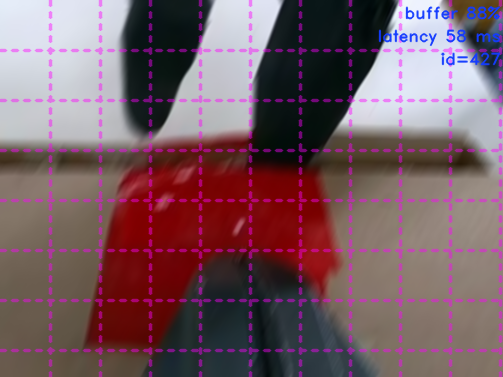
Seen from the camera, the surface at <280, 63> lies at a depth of 14 cm.
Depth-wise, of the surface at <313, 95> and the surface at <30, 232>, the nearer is the surface at <30, 232>.
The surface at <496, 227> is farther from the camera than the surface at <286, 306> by 5 cm.
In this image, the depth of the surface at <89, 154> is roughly 14 cm.
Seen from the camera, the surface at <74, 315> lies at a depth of 10 cm.
